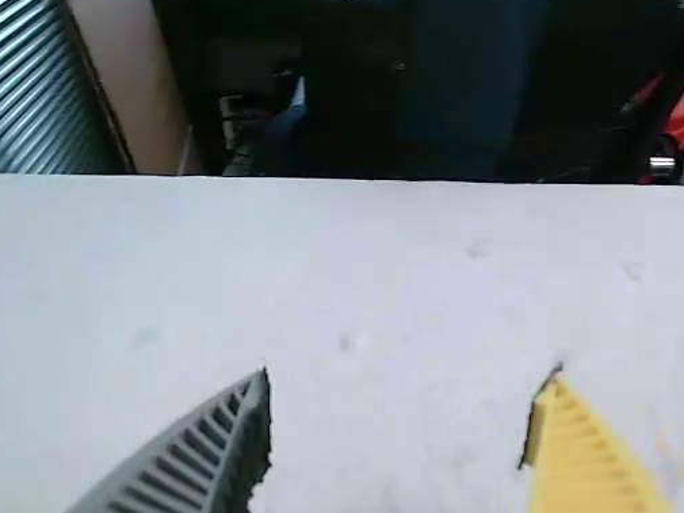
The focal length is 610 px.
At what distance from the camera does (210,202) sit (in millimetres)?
548

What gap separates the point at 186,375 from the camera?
0.385 metres

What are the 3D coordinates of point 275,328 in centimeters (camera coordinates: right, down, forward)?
(-4.5, 4.9, 41.3)

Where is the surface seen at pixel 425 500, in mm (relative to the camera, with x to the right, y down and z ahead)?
(42, 121, 306)

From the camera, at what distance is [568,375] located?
370mm

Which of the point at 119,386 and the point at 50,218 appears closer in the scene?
the point at 119,386

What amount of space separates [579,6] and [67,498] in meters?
0.665

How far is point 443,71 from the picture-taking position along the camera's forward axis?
598 millimetres

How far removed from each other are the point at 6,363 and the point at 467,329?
1.019 feet

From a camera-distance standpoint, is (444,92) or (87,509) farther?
(444,92)

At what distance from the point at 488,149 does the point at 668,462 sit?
15.74 inches

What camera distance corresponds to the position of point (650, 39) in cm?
74.8

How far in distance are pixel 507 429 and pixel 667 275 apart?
188 millimetres

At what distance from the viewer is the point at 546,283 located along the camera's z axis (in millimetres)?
439

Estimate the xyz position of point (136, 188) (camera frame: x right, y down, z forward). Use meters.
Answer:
(-0.194, -0.064, 0.570)

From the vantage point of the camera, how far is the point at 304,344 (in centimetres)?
39.7

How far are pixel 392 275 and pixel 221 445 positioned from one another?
0.360 meters

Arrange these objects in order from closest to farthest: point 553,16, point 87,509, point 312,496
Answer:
point 87,509
point 312,496
point 553,16

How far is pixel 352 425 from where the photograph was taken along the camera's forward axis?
342 millimetres

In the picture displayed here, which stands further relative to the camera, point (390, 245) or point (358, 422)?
point (390, 245)

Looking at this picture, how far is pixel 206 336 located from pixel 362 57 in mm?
374

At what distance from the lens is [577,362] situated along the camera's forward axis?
0.378m

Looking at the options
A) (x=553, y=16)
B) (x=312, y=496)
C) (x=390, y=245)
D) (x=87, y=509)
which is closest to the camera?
(x=87, y=509)
